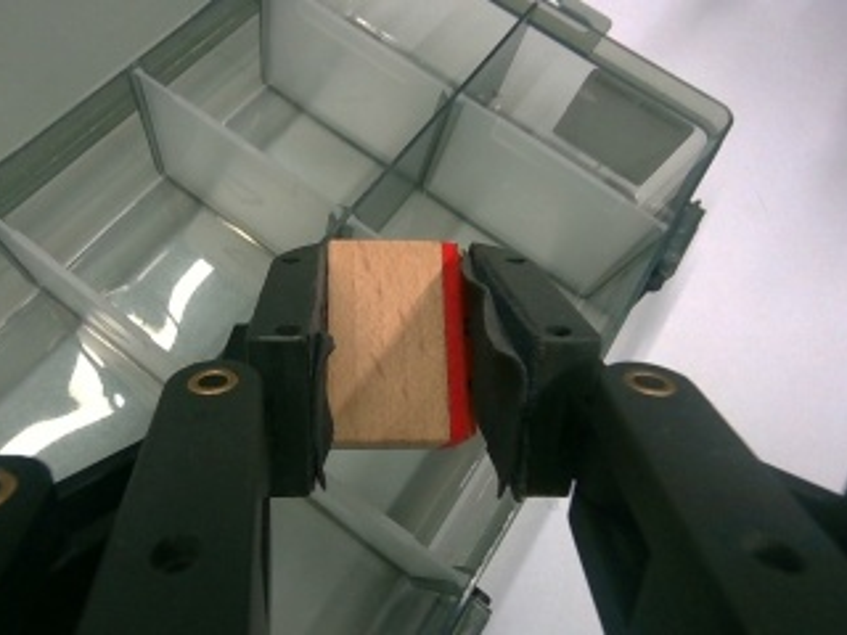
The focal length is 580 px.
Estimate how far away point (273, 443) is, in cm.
7.9
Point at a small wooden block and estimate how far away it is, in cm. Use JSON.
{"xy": [393, 279], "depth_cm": 10.0}
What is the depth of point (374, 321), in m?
0.099
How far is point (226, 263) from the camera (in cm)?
16.6
